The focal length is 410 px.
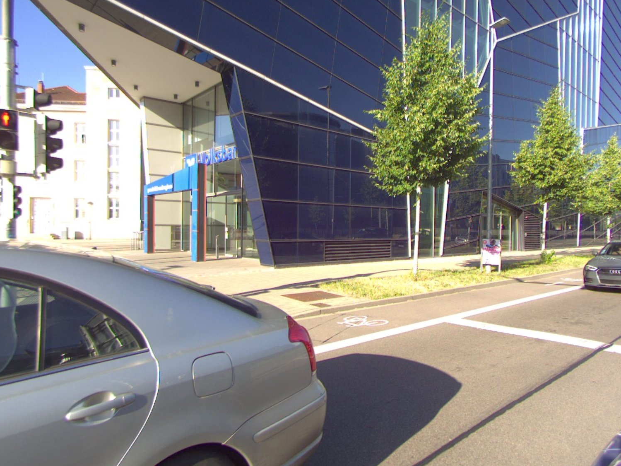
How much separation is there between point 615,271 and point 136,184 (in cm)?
3660

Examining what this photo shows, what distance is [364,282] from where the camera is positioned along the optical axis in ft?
36.7

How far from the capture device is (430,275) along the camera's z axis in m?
13.2

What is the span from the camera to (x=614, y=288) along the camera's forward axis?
11341 millimetres

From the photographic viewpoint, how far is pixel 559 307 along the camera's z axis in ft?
27.9

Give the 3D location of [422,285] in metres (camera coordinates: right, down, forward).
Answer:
(2.94, 1.32, 10.91)

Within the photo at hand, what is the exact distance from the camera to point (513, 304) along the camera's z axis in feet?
29.2

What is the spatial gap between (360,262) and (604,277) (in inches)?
308

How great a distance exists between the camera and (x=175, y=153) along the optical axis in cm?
2331

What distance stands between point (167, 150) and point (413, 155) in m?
16.6

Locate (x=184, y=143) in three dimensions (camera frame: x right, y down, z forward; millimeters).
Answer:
(-7317, -4974, 23526)

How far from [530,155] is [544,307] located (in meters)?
11.1

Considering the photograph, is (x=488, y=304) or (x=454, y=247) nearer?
(x=488, y=304)

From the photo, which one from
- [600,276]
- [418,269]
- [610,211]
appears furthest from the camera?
[610,211]

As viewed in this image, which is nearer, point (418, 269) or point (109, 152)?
point (418, 269)

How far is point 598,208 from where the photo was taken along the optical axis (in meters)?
25.8

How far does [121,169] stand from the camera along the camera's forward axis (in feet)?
124

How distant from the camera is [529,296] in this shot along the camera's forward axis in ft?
32.7

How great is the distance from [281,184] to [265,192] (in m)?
0.76

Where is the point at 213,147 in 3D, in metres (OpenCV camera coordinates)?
(-4.82, -4.08, 20.24)

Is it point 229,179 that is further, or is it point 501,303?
point 229,179

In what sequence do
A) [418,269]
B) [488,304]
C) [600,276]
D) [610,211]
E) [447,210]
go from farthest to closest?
[610,211]
[447,210]
[418,269]
[600,276]
[488,304]

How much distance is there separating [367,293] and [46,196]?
39.9 metres
